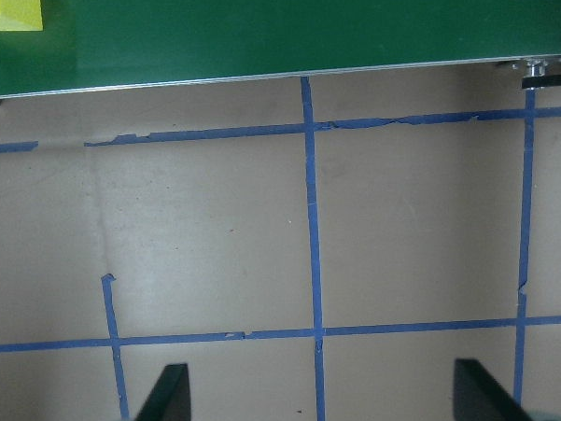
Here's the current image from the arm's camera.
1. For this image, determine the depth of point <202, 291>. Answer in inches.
20.1 inches
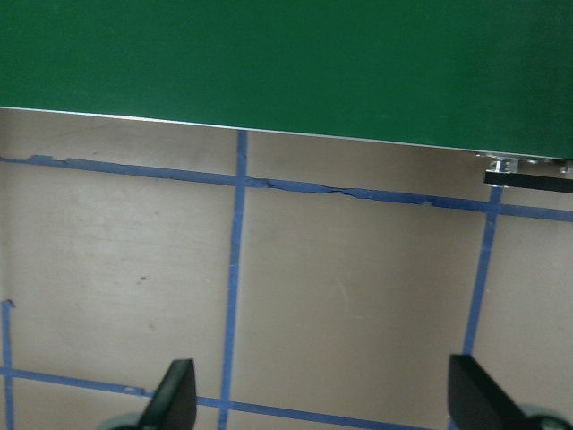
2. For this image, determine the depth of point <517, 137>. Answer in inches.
12.1 inches
